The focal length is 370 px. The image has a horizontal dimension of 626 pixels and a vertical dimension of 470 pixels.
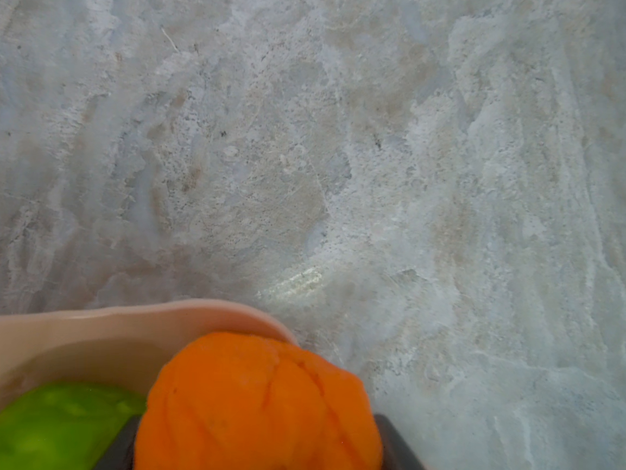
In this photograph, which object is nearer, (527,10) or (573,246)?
(527,10)

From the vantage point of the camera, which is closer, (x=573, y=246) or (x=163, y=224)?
(x=163, y=224)

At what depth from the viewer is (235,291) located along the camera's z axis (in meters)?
0.17

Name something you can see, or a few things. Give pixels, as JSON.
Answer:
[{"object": "green round fruit", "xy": [26, 467]}, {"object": "held orange", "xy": [248, 410]}]

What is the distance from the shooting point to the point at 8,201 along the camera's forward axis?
137mm

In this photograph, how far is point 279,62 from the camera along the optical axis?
6.85 inches

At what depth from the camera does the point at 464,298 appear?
219 mm

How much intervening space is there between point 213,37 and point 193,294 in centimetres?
11.2

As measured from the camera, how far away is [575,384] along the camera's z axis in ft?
0.82

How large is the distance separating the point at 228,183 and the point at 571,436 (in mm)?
252

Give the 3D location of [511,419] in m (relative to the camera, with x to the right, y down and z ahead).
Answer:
(0.112, 0.100, 0.235)

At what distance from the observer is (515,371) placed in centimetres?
23.4

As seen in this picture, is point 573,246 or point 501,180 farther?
point 573,246

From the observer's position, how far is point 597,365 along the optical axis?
25.4 centimetres

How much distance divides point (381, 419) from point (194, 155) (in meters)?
0.13

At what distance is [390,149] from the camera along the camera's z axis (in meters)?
0.20

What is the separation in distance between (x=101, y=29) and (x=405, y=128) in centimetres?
15.2

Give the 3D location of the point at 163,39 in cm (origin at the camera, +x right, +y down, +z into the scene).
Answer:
(-6.8, -8.3, 15.5)
